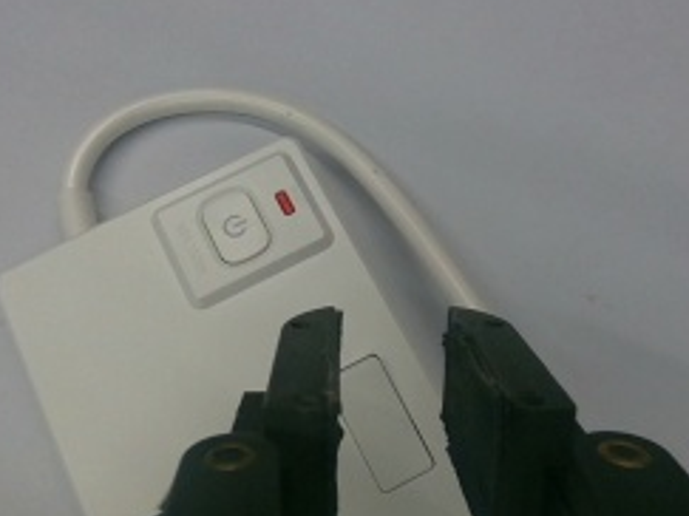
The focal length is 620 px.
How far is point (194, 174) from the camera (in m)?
0.18
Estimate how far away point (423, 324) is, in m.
0.17
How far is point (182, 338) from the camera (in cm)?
14.7
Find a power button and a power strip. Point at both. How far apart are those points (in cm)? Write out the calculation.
Power button: at (236, 231), depth ≈ 15.1 cm
Power strip: at (151, 310), depth ≈ 14.9 cm
Offset across the image ≈ 2.8 cm
Depth offset = 15.1 − 14.9 = 0.2 cm
Straight-line distance = √(offset across the image² + depth offset²) = √(2.8² + 0.2²) = 2.8 cm
